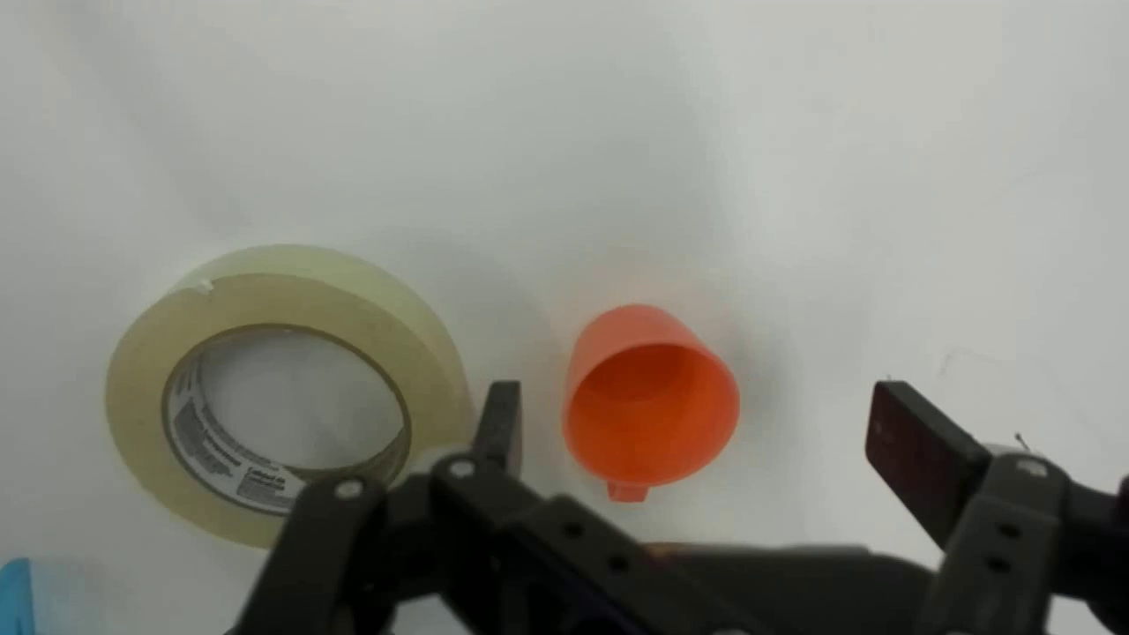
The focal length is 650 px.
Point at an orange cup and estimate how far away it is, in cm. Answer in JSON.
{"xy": [653, 398], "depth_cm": 25.7}
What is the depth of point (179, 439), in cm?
22.3
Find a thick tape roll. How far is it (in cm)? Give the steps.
Position in the image: (311, 289)
Edges: (125, 461), (428, 307)
Size in pixels = √((428 − 125)² + (461 − 307)²) = 340 px
Real size ≈ 11.6 cm
Distance = focal length × real size / size in pixels = 650 × 11.6 / 340 = 22.2 cm
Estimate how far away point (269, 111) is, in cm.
20.3
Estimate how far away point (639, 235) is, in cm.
23.0
